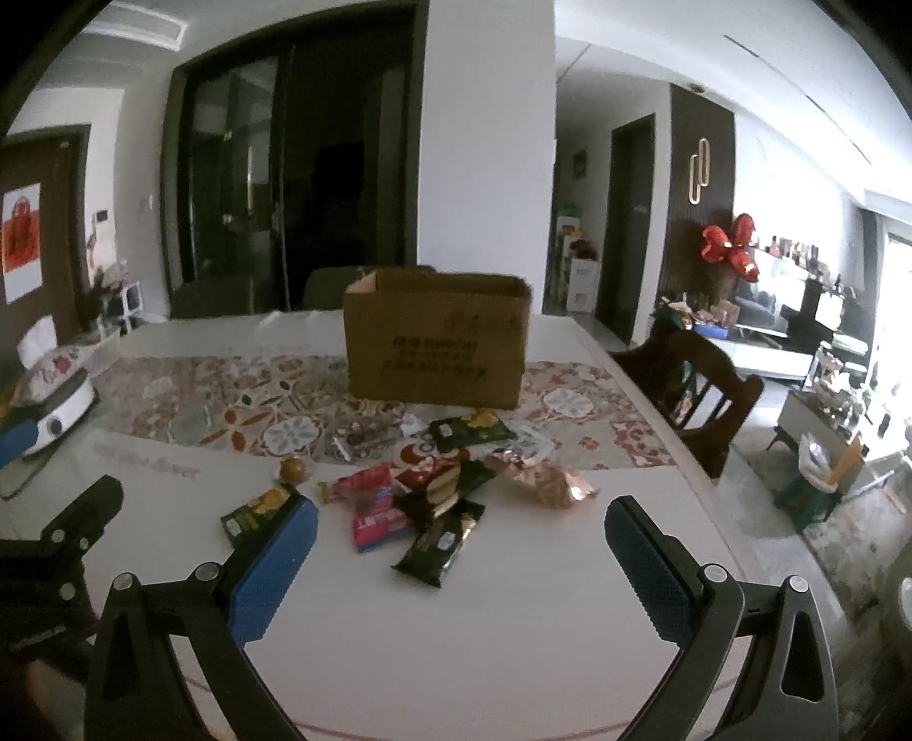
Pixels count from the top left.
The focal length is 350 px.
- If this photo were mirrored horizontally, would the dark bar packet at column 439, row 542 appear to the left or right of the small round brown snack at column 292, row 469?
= left
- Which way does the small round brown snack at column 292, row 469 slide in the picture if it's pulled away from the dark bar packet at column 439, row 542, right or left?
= left
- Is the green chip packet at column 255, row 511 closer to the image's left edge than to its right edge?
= yes
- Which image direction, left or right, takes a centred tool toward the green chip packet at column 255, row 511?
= left
